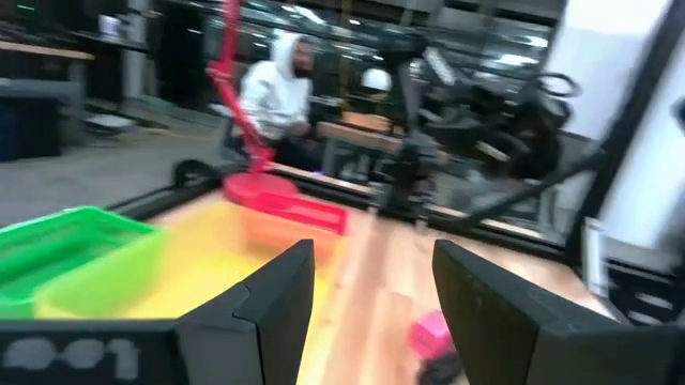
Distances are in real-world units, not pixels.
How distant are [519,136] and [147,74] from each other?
5145mm

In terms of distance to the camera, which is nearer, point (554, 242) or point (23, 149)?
point (554, 242)

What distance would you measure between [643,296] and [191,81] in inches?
198.48

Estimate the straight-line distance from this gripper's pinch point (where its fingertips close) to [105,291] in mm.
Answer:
307

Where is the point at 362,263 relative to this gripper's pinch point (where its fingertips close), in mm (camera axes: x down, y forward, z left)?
(86, 427, -17)

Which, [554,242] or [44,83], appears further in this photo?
[44,83]

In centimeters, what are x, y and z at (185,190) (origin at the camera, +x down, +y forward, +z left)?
(-0.9, 62.6, 28.8)

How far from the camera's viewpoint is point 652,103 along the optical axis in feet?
2.009

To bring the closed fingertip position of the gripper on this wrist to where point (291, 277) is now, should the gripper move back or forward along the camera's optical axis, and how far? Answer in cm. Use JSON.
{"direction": "back", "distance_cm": 3.2}

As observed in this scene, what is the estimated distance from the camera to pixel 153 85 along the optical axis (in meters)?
4.609

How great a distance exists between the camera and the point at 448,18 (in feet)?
11.765

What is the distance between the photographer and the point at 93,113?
12.511ft

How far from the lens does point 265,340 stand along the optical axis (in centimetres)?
6.0

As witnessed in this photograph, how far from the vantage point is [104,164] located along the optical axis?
3.030 meters

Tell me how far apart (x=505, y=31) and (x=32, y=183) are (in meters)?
4.289

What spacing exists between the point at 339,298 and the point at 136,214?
0.322 metres

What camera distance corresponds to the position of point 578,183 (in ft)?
2.285

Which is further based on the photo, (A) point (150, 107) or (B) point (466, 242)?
(A) point (150, 107)

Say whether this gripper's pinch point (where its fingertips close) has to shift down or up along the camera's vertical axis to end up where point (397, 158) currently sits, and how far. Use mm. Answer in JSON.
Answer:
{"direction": "up", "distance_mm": 99}

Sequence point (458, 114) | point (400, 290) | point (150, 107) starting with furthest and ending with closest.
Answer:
point (150, 107) → point (458, 114) → point (400, 290)

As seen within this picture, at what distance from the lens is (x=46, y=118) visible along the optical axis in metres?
2.842

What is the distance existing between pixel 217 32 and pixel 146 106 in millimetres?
1410

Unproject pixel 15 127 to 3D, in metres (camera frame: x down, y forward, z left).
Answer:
(-0.526, 2.650, 2.539)

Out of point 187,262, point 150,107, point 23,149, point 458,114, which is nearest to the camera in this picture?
point 187,262

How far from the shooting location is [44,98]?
2805 millimetres

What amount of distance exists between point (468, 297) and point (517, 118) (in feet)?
1.753

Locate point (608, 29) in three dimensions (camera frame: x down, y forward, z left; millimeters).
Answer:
(-1384, 2848, -2191)
